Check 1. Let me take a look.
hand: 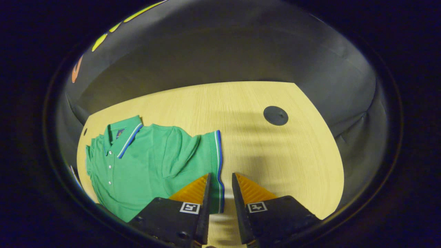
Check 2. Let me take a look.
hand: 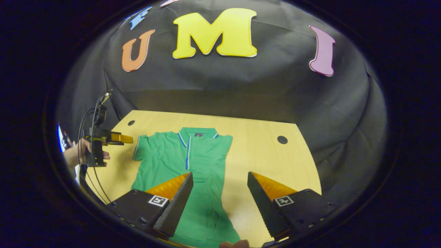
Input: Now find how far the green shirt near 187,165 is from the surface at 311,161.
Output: 504mm
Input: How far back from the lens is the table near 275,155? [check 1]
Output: 156mm
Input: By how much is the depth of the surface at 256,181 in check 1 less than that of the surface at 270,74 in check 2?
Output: 210mm
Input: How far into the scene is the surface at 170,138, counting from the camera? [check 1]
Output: 188mm
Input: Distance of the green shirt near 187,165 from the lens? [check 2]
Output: 332mm
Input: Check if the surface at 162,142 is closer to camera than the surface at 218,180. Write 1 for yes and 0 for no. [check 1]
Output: 0
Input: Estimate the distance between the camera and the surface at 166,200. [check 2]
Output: 63mm
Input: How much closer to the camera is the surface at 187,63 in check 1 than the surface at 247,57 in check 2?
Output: 107mm
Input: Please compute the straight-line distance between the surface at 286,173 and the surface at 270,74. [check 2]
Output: 418mm
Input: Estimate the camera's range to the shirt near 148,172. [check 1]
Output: 145mm
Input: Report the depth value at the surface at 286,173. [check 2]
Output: 312mm
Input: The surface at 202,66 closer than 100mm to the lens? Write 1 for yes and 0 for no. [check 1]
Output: 0
